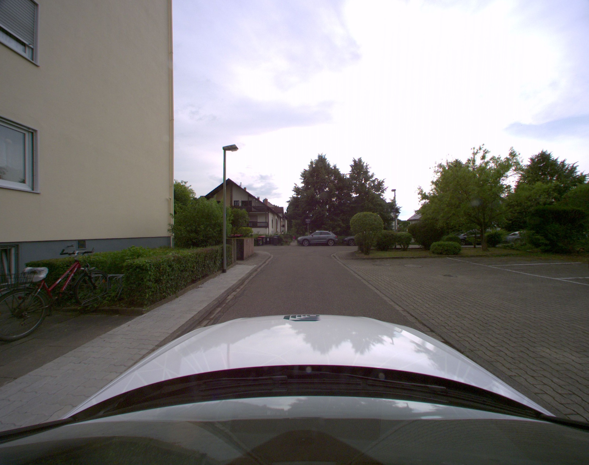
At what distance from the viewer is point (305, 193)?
26.2 metres

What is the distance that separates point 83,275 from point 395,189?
1773cm

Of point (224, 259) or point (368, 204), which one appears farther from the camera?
point (368, 204)

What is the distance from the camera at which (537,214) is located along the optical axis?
12.4 m

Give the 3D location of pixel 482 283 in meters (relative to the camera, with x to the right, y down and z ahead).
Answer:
(5.46, 1.55, 6.55)

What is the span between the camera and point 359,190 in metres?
26.8

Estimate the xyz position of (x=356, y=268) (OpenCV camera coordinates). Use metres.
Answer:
(2.38, 1.51, 9.03)

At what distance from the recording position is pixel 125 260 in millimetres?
4766

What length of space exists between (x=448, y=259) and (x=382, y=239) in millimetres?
4370

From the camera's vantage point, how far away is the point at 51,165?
5.11 m

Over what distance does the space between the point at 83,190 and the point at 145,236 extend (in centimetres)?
265

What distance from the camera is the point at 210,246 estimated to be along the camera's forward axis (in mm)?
8070

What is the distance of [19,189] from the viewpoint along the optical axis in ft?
15.0

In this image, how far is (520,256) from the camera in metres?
11.6

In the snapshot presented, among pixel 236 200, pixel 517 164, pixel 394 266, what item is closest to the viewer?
pixel 394 266

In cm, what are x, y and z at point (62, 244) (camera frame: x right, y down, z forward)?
(-575, 31, 537)

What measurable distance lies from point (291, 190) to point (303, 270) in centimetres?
2094

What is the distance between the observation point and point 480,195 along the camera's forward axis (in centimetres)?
1176

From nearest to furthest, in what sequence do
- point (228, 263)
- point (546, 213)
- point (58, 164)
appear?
point (58, 164) < point (228, 263) < point (546, 213)

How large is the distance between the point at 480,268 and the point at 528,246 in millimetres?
6899

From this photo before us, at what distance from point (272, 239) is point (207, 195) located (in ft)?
62.5

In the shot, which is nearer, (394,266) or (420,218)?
(394,266)

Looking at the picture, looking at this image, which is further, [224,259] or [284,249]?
[284,249]
